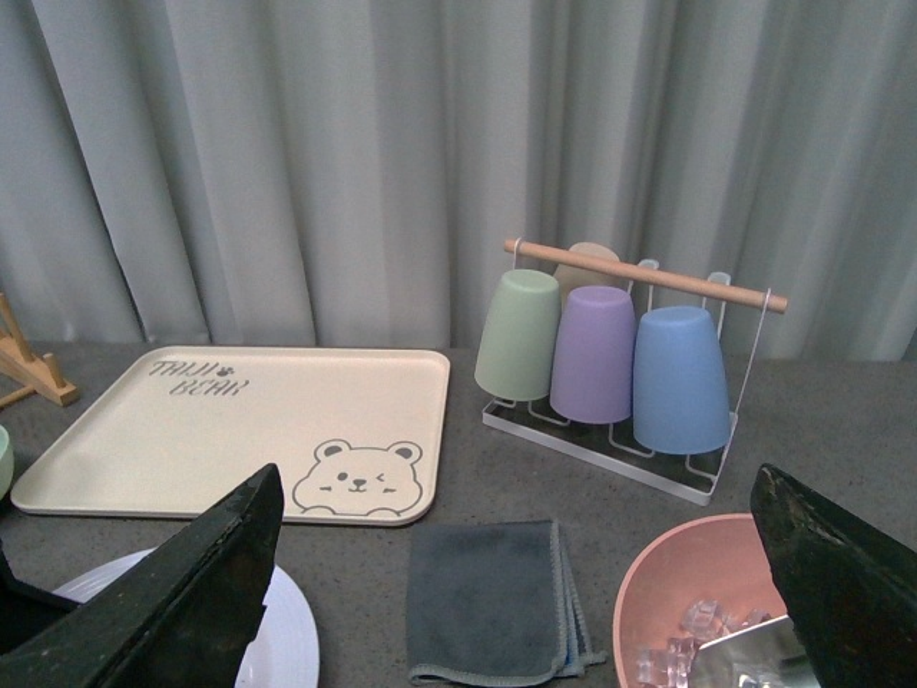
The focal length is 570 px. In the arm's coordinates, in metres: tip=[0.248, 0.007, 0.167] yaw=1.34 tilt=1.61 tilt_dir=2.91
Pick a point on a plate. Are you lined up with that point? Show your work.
Plate: at (281, 658)
Where the gripper would land if it went straight down: below the image
Gap right in the image ≈ -0.128 m
Gap up in the image ≈ 0.147 m
Image right, in the arm's axes = (cos(yaw), sin(yaw)) = (cos(1.34), sin(1.34)) = (0.229, 0.973)
Image up, in the arm's axes = (-sin(yaw), cos(yaw)) = (-0.973, 0.229)
Move = gap right * image right + gap up * image up = -0.128 * (0.229, 0.973) + 0.147 * (-0.973, 0.229) = (-0.172, -0.091) m
New position = tip + move = (0.248, 0.007) + (-0.172, -0.091) = (0.076, -0.084) m
Length of the move = sqrt((-0.172)^2 + (-0.091)^2) = 0.195 m
Lined up (within 0.02 m)? 0.195 >= 0.02, so no
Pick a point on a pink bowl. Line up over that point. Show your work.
Pink bowl: at (666, 586)
Where the gripper would land if it went straight down: below the image
Gap right in the image ≈ 0.114 m
Gap up in the image ≈ 0.166 m
Image right, in the arm's axes = (cos(yaw), sin(yaw)) = (cos(1.34), sin(1.34)) = (0.229, 0.973)
Image up, in the arm's axes = (-sin(yaw), cos(yaw)) = (-0.973, 0.229)
Move = gap right * image right + gap up * image up = 0.114 * (0.229, 0.973) + 0.166 * (-0.973, 0.229) = (-0.135, 0.149) m
New position = tip + move = (0.248, 0.007) + (-0.135, 0.149) = (0.113, 0.156) m
Length of the move = sqrt((-0.135)^2 + 0.149^2) = 0.201 m
Lined up to begin with (within 0.02 m)? 0.201 >= 0.02, so no
